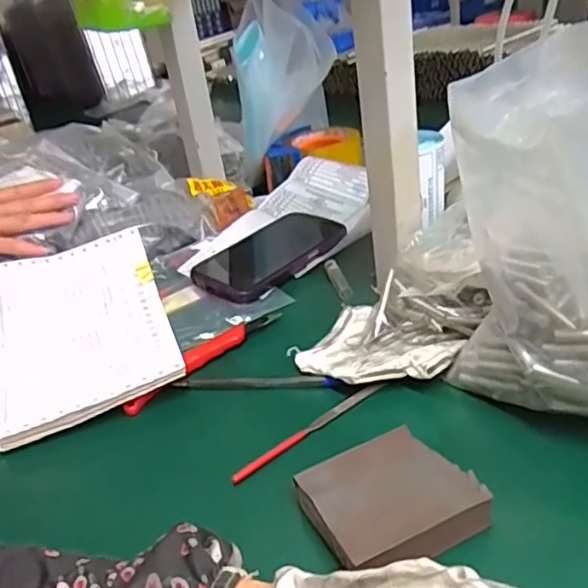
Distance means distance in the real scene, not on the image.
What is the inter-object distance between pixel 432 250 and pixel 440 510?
21.6cm

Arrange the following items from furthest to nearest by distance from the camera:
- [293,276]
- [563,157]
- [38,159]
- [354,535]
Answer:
[38,159] > [293,276] > [354,535] > [563,157]

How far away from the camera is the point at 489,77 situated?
0.353m

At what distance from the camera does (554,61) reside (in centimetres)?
36.9

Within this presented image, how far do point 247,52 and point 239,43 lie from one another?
0.019 meters

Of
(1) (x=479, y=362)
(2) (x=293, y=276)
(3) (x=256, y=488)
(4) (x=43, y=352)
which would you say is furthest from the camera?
(2) (x=293, y=276)

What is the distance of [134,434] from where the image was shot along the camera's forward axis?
0.454 meters

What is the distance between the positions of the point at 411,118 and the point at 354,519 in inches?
12.19

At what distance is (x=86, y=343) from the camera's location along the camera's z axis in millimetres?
543

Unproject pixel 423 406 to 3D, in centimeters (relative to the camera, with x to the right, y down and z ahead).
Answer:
(9.0, 7.9, 44.2)

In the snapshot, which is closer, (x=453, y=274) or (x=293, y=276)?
(x=453, y=274)

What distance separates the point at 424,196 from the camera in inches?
23.57

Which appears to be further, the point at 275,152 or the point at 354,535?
the point at 275,152

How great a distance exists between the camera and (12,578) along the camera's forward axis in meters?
0.257

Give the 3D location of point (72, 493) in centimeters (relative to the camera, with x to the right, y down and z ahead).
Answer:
(-15.8, 14.3, 43.9)

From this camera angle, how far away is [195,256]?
636 millimetres

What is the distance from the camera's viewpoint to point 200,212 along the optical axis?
2.292 feet

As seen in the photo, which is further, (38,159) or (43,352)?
(38,159)

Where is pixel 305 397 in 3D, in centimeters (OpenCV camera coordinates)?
(0.8, 7.7, 46.1)

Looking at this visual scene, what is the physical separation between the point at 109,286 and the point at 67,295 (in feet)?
0.133

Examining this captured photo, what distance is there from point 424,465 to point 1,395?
335 millimetres

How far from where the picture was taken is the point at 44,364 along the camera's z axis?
514 mm

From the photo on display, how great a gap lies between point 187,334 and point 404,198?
0.712 ft
